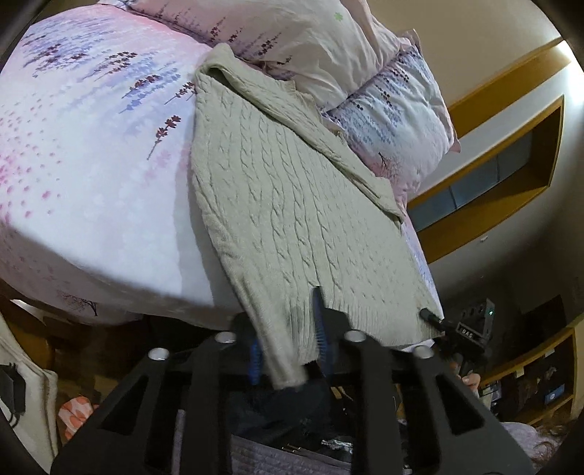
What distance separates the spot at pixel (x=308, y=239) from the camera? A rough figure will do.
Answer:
Approx. 18 cm.
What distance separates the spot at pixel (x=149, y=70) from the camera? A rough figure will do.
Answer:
Approx. 14 cm.
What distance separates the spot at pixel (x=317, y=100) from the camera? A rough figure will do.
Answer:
Approx. 41 cm.
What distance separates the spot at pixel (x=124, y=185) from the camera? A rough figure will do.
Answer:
Approx. 9 cm.
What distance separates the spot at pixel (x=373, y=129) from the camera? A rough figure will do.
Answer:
Approx. 50 cm.
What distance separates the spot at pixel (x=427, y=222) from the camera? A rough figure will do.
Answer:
Approx. 172 cm.
